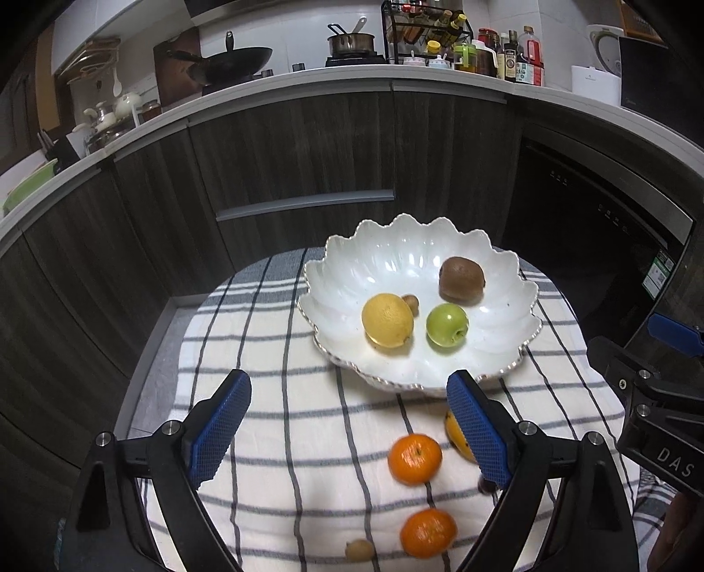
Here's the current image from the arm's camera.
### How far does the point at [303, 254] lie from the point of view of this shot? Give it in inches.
Close to 18.2 in.

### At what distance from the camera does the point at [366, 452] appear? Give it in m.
Depth: 0.223 m.

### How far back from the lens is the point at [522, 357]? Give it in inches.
The depth is 10.8 in.

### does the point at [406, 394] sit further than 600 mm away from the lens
No.

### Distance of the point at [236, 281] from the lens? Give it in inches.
Depth: 16.6 in.

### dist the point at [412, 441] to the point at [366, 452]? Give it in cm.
5.2 cm or so.

